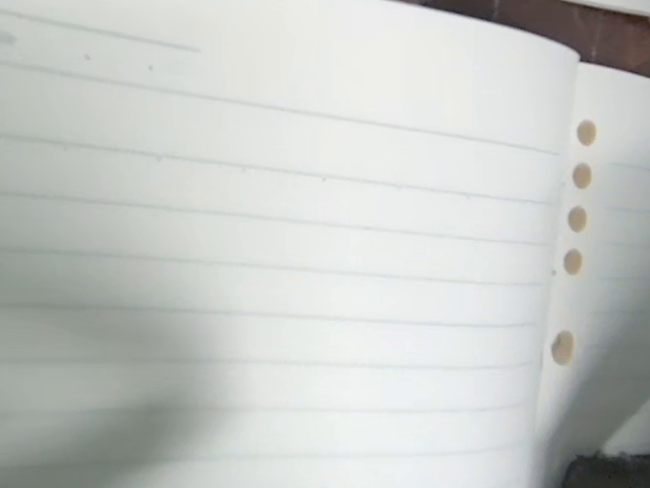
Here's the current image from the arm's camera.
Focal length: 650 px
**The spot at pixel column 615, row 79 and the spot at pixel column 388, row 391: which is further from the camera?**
Of the spot at pixel column 615, row 79 and the spot at pixel column 388, row 391, the one with the larger depth is the spot at pixel column 615, row 79.

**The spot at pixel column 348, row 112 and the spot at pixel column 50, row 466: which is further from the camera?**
Of the spot at pixel column 348, row 112 and the spot at pixel column 50, row 466, the one with the larger depth is the spot at pixel column 348, row 112.

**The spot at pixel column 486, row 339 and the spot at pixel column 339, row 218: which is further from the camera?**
Of the spot at pixel column 486, row 339 and the spot at pixel column 339, row 218, the one with the larger depth is the spot at pixel column 486, row 339.

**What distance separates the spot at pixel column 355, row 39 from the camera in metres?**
The scene depth at the spot at pixel column 355, row 39 is 0.131 m.

